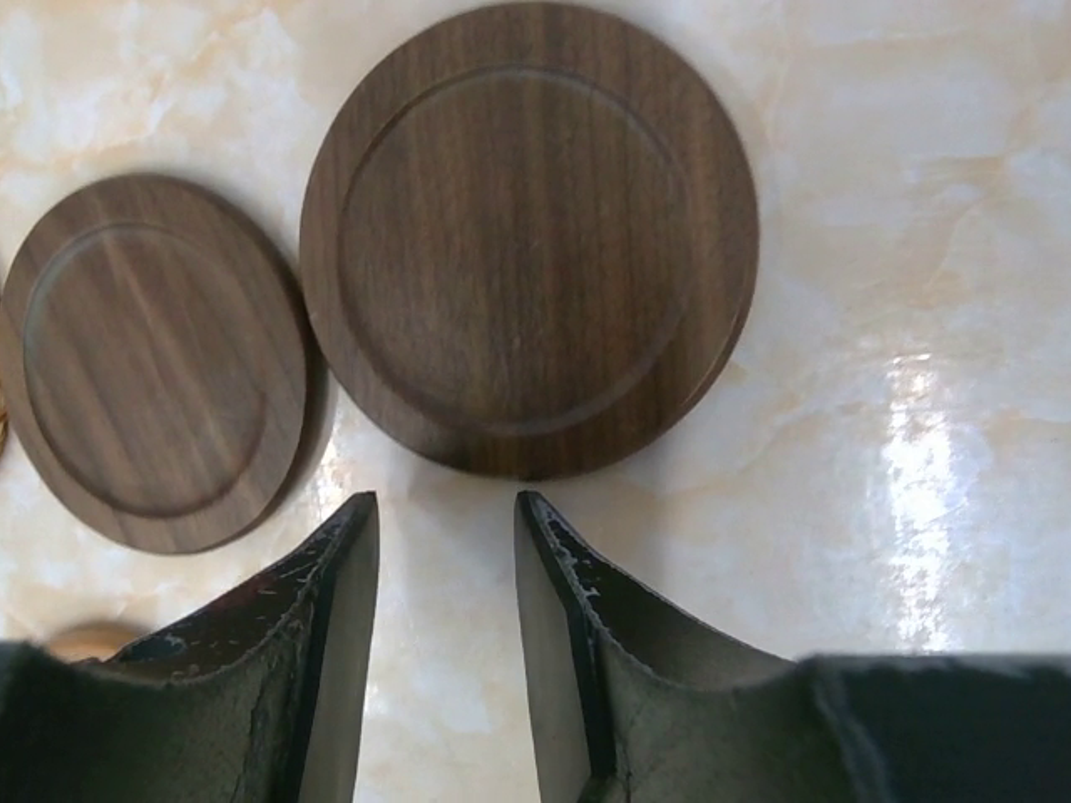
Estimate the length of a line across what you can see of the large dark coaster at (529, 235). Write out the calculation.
Physical size ≈ 9.0 cm
Edge pixels: (300, 240), (758, 240)
Size in pixels = 758 - 300 = 458 px
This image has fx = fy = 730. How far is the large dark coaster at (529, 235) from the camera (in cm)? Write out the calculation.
Depth = focal length * physical size / size in pixels = 730 * 9.0 / 458 = 14.3 cm
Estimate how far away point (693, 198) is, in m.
0.127
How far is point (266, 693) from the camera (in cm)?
6.0
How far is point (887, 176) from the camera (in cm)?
12.2
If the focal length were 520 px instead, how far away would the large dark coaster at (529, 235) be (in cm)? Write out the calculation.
Depth = focal length * physical size / size in pixels = 520 * 9.0 / 458 = 10.2 cm
